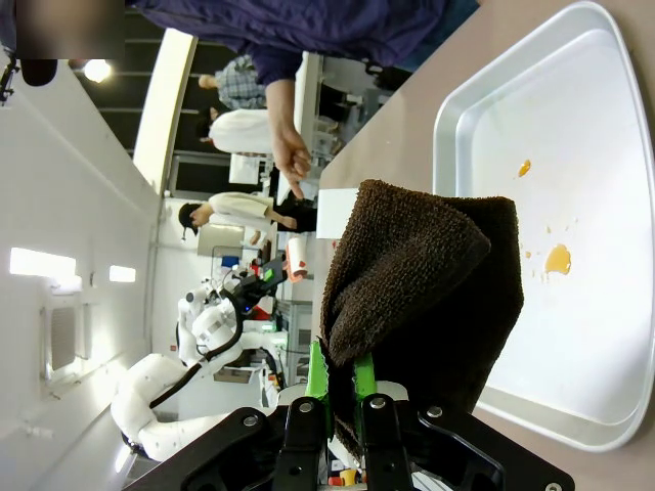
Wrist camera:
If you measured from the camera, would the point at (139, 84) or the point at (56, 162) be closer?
the point at (56, 162)
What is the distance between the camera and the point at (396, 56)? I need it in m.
about 0.62 metres
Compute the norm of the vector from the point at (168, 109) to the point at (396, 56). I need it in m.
about 6.38 metres
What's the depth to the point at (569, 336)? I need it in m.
about 0.26 metres
